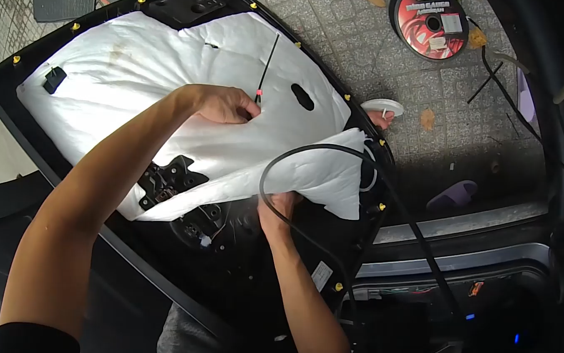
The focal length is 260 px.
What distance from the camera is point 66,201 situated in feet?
0.50

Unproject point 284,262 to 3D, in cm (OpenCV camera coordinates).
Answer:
(0.6, 13.9, 40.1)

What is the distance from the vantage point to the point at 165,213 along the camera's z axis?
1.159ft

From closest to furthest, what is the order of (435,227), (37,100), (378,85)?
(37,100) < (435,227) < (378,85)

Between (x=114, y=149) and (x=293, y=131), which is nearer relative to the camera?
(x=114, y=149)

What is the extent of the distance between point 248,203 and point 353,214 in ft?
0.89

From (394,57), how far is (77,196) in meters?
0.79

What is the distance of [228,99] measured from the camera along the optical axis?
1.192ft

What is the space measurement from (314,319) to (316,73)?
1.655ft

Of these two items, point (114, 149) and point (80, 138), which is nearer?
point (114, 149)

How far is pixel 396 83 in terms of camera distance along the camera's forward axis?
0.69 meters

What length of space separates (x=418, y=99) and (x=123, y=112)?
0.79 m

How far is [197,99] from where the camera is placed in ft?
1.03

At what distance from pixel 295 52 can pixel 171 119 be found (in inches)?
14.94

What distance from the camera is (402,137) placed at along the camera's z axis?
82.3cm

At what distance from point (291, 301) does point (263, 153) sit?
240mm

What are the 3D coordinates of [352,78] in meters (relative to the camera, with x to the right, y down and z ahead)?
(0.224, -0.299, 0.728)

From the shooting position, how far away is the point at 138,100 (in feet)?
1.12

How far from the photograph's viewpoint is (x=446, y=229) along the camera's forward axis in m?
0.63

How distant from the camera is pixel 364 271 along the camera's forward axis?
0.75 m

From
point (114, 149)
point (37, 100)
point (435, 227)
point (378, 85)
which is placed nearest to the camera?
point (114, 149)

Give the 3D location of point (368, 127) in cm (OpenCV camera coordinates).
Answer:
(25.4, -14.5, 71.1)

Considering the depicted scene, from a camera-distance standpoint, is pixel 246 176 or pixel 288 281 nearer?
pixel 246 176
